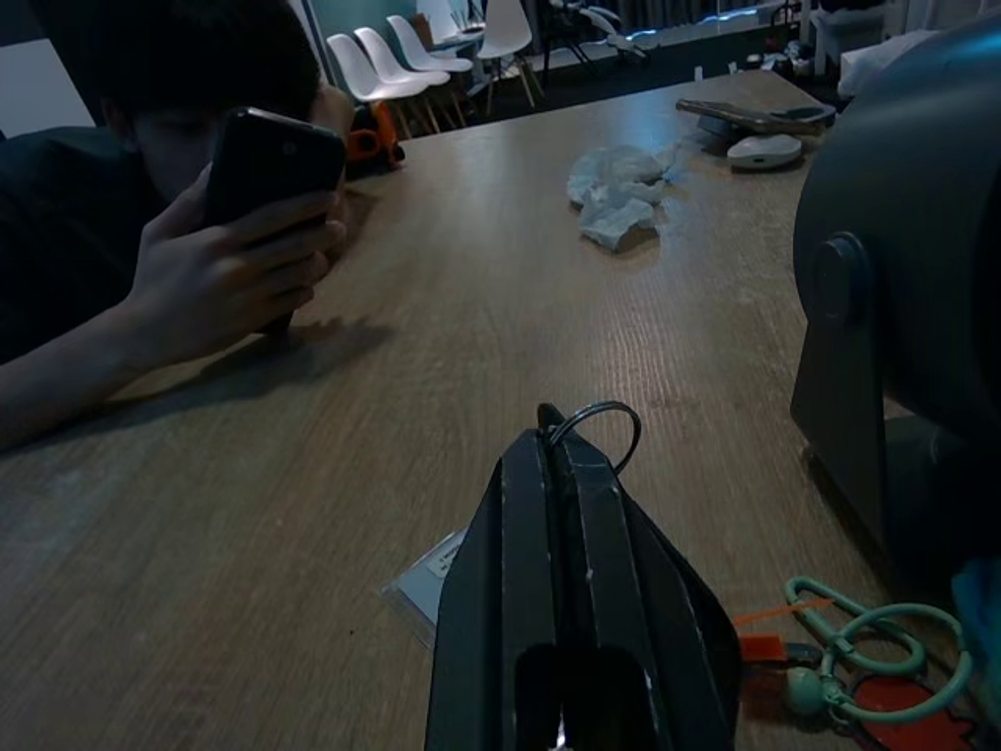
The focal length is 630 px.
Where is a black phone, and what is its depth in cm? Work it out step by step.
Position in the image: (272, 157)
Opposite edges: (213, 163), (334, 187)
Apparent size = sqrt((334 - 213)^2 + (187 - 163)^2) = 123 px
True size: about 7.4 cm
Depth = focal length * true size / apparent size = 630 * 7.4 / 123 = 37.9 cm
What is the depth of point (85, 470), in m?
0.37
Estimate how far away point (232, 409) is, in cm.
39.1
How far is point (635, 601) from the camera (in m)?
0.07
